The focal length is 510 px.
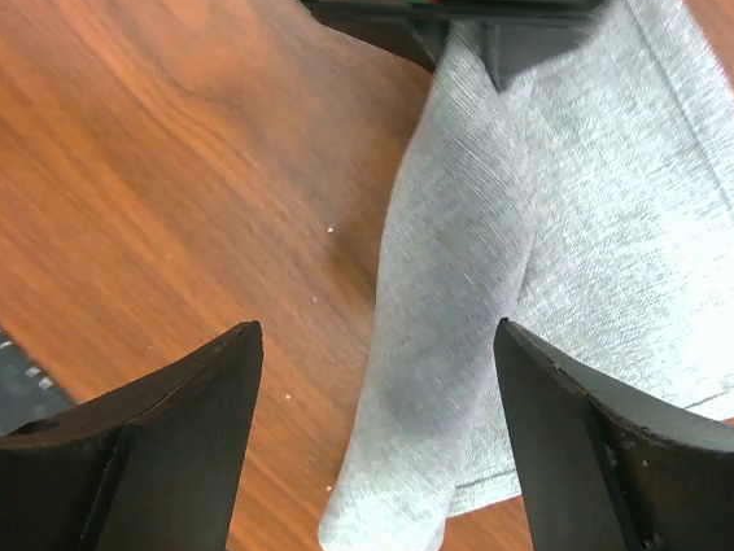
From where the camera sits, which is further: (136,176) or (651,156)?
(136,176)

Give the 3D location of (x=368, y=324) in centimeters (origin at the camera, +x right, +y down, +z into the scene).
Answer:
(0.1, 2.0, 21.1)

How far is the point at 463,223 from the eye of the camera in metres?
0.154

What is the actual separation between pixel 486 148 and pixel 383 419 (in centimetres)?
9.9

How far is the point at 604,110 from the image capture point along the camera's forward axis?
0.173 metres

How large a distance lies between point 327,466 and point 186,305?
96 millimetres

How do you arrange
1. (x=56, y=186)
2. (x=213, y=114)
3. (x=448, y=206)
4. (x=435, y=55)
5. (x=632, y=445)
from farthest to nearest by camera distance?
(x=56, y=186) > (x=213, y=114) > (x=448, y=206) > (x=435, y=55) > (x=632, y=445)

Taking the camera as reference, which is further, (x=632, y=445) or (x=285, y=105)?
(x=285, y=105)

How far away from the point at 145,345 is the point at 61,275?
4.9cm

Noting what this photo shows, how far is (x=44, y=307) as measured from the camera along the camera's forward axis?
0.238 m

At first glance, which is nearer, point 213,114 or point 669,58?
point 669,58

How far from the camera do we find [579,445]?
0.086m

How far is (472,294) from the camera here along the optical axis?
16.2 centimetres

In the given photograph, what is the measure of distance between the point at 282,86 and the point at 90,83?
0.263 feet

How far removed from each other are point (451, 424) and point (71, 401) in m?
0.187

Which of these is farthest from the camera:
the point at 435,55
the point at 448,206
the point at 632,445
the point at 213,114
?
the point at 213,114

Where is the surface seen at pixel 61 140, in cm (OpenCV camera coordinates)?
(-12.7, -5.6, 21.3)

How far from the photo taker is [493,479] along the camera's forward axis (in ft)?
0.708

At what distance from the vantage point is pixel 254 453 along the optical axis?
0.239 m

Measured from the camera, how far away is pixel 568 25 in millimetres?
91

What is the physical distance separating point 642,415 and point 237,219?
6.61 inches

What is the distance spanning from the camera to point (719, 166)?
0.561ft

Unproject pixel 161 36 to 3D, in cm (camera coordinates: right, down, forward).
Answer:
(-7.8, -9.1, 19.4)
